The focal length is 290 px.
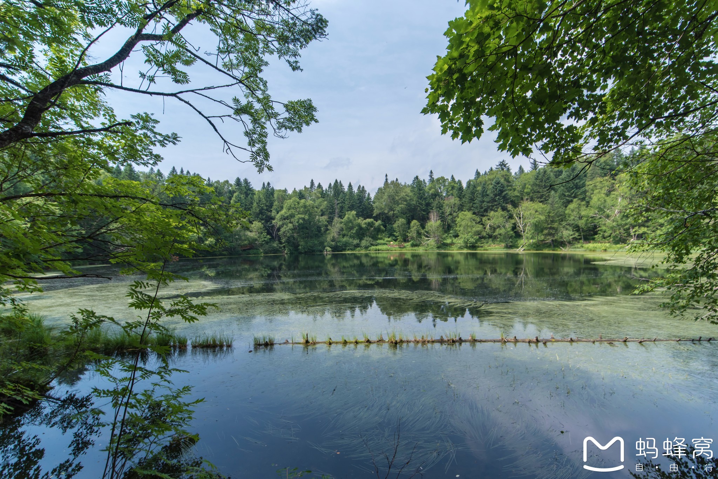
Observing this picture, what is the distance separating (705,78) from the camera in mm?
2574

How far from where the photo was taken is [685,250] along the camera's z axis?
175 inches

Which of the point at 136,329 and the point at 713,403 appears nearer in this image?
the point at 713,403

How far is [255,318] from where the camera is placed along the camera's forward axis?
40.6 feet

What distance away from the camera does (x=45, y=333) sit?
328 inches

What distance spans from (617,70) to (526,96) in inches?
29.5

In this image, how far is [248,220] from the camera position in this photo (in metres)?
4.87

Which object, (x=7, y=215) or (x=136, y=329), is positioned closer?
(x=7, y=215)

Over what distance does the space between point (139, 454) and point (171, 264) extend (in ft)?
113

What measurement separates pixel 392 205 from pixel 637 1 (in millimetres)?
69689

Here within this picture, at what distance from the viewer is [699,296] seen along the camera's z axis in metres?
4.80

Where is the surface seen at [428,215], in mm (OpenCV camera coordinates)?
(16464, -5640, 69000)

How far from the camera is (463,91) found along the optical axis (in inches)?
103

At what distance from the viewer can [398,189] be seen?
242 feet

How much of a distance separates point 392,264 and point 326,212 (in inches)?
1525

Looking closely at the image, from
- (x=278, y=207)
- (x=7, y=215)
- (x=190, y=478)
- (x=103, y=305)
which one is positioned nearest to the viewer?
(x=7, y=215)

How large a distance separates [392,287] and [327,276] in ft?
26.3

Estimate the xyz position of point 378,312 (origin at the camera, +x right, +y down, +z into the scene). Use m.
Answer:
(0.86, 3.30, 13.18)

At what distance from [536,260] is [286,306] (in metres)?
32.5

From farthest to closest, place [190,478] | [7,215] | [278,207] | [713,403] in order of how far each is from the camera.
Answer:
[278,207] → [713,403] → [190,478] → [7,215]

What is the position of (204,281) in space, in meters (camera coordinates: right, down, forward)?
(-11.82, 3.24, 22.28)

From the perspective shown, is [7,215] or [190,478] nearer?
[7,215]

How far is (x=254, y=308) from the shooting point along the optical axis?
14062 millimetres
